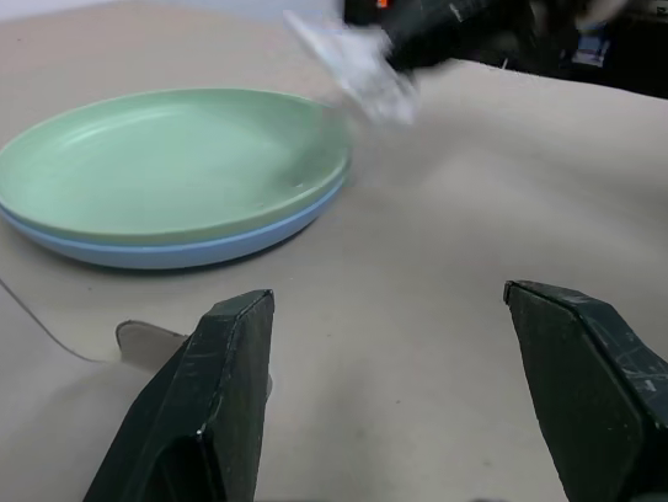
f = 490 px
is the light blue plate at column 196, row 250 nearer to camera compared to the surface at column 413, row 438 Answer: No
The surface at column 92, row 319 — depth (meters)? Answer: Roughly 0.209 m
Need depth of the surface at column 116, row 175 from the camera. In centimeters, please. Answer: Roughly 30.4 cm
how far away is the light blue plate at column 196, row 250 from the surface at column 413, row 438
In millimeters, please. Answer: Roughly 126 mm
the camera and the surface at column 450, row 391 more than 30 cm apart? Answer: No
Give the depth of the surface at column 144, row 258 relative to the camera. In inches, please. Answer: Roughly 8.8 in
